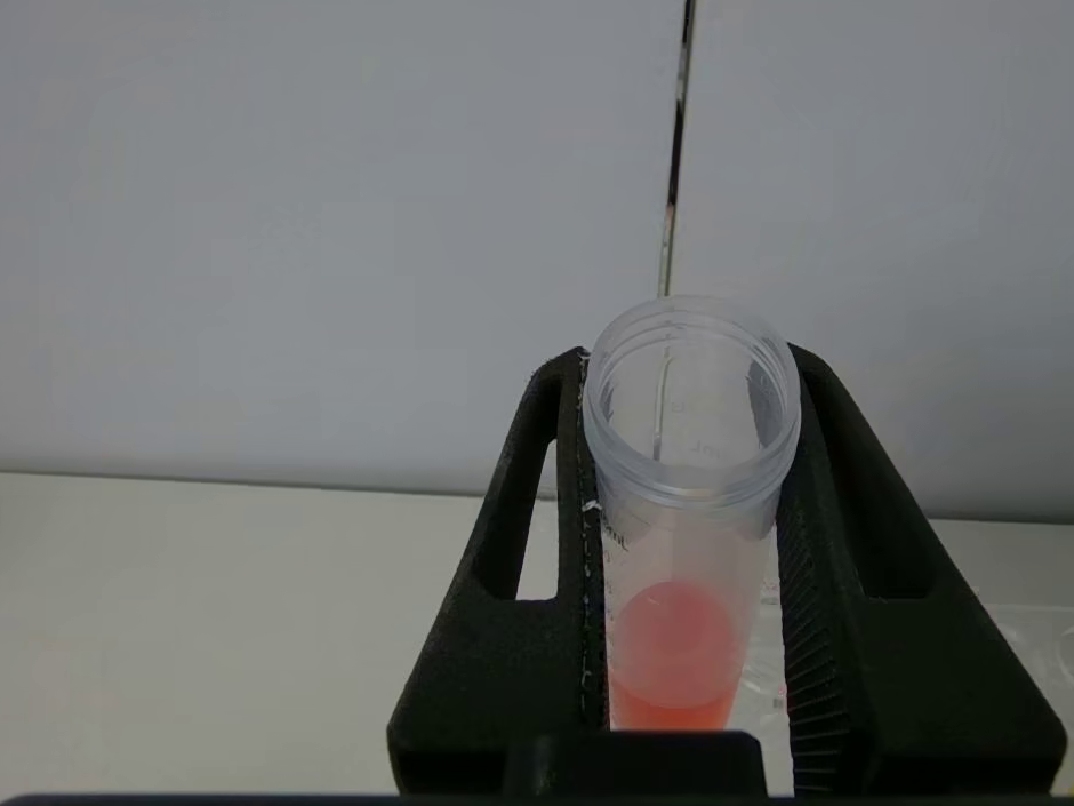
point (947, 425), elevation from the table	0.051 m
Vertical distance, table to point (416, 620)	0.000 m
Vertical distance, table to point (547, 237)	0.142 m
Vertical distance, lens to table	0.287 m
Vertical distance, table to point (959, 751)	0.228 m
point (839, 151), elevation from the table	0.181 m
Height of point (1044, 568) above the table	0.000 m
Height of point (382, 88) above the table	0.196 m
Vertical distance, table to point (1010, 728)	0.228 m
